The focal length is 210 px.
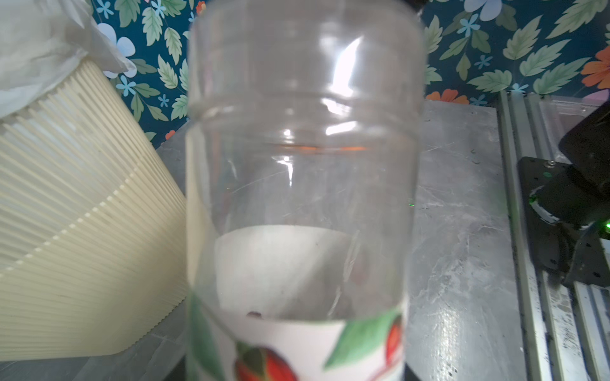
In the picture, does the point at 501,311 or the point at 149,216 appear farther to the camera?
the point at 501,311

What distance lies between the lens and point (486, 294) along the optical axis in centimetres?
27.6

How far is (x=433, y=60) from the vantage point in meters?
0.51

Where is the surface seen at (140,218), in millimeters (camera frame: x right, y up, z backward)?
(-142, -23, -197)

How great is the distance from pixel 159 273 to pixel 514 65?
0.75 meters

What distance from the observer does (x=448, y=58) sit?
1.624ft

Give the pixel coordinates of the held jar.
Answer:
[297,184]

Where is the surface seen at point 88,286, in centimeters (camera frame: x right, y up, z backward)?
(-18.7, -8.1, -19.2)

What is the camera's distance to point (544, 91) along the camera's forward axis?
1.542 feet

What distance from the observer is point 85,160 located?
0.15m

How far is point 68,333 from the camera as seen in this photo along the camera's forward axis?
0.20 metres

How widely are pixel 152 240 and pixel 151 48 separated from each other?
0.48m

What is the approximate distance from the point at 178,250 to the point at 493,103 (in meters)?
0.72

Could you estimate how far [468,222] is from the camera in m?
0.34

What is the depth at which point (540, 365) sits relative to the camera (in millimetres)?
231

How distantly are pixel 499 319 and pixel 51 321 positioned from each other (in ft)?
1.55

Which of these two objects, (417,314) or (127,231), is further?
(417,314)
